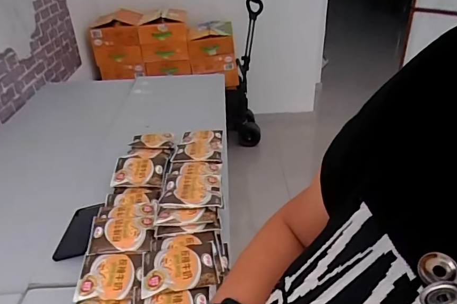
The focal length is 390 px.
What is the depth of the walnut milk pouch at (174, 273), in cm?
69.8
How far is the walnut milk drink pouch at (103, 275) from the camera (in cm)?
72.5
